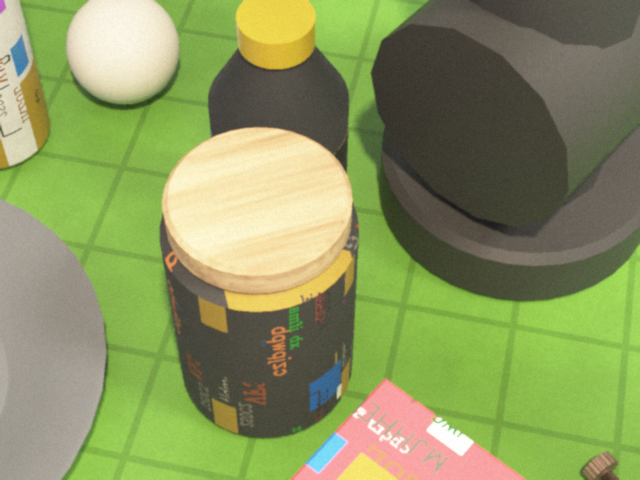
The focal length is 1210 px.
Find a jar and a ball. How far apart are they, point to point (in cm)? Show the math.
Jar: at (261, 278), depth ≈ 42.0 cm
Ball: at (122, 49), depth ≈ 58.6 cm
Difference across the image ≈ 13.0 cm
Depth difference = 58.6 - 42.0 = 16.6 cm
Total distance = sqrt(difference across the image^2 + depth difference^2) = sqrt(13.0^2 + 16.6^2) = 21.1 cm
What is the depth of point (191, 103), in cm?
63.0
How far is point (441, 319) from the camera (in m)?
0.551
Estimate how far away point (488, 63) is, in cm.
46.0
